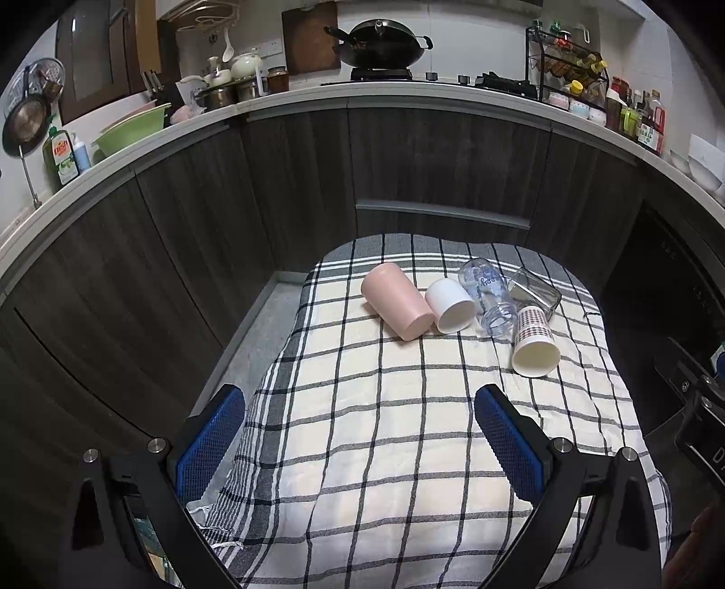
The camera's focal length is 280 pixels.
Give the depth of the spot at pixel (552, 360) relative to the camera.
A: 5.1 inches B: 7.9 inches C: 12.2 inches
C
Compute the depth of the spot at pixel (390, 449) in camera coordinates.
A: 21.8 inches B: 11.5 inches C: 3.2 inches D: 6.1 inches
B
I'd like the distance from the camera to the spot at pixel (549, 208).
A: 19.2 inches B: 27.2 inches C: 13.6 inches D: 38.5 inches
B
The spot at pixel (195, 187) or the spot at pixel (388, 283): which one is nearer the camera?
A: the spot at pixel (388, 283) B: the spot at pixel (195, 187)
A
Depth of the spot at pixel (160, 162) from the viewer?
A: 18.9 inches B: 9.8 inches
A
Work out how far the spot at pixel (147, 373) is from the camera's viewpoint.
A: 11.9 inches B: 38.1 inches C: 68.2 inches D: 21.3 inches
D
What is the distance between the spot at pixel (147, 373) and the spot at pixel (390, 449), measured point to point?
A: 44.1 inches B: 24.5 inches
B
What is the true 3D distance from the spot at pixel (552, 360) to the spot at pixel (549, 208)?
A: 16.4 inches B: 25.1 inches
B
